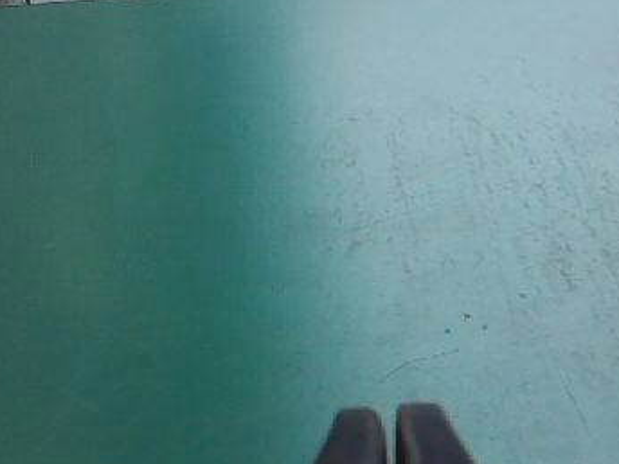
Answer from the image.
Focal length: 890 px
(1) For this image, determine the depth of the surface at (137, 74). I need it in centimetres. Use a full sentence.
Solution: The surface at (137, 74) lies at roughly 62.4 centimetres from the camera.
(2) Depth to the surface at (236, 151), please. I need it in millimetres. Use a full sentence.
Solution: The camera sees the surface at (236, 151) at a depth of 530 millimetres.
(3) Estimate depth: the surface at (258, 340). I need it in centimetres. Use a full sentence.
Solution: The depth of the surface at (258, 340) is 39.9 centimetres.
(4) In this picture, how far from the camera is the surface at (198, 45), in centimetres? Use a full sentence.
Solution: In camera coordinates, the surface at (198, 45) has a depth of 65.4 centimetres.
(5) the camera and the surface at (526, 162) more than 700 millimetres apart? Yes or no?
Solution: No
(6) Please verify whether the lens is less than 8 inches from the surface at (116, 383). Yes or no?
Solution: No
